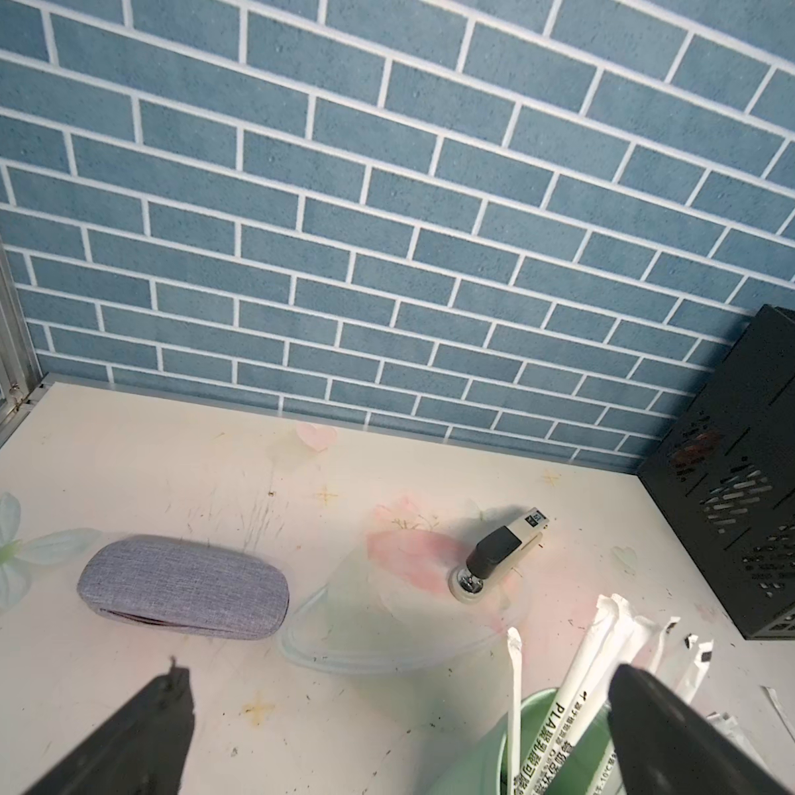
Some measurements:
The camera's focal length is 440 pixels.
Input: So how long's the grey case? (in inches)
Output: 6.3 in
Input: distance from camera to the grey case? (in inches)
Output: 14.1 in
